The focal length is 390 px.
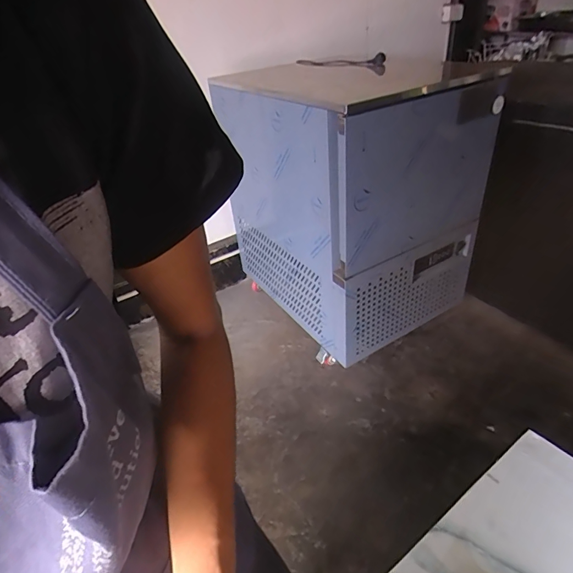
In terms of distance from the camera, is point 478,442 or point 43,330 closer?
point 43,330

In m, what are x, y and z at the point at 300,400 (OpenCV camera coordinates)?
(0.051, 0.411, 1.425)

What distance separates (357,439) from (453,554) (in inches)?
33.77

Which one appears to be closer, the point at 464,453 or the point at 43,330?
the point at 43,330

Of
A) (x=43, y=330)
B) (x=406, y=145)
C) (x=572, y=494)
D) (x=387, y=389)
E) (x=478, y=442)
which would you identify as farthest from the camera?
(x=387, y=389)

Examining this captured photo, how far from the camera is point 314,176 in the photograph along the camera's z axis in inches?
44.52

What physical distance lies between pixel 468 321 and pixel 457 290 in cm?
13.2

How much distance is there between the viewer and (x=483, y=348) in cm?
142.5

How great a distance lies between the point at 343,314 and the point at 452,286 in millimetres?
465

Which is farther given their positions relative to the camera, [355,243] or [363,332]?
[363,332]

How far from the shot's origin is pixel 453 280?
140.6 cm

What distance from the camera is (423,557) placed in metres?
0.428

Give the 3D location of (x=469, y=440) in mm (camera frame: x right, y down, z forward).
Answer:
(565, 475, 1215)

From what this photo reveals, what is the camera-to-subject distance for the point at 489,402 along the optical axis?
137.3 centimetres

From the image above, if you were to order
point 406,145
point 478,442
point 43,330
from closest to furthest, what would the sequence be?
point 43,330
point 406,145
point 478,442

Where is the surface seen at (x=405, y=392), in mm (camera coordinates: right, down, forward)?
(404, 361, 1337)

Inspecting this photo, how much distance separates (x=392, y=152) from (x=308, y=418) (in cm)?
90.2

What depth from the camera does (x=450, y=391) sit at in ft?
4.367

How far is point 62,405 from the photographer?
0.179 metres

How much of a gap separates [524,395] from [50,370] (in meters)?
1.516

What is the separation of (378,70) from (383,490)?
134.3 cm

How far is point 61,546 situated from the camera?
0.549 ft

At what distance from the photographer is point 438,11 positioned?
6.595ft
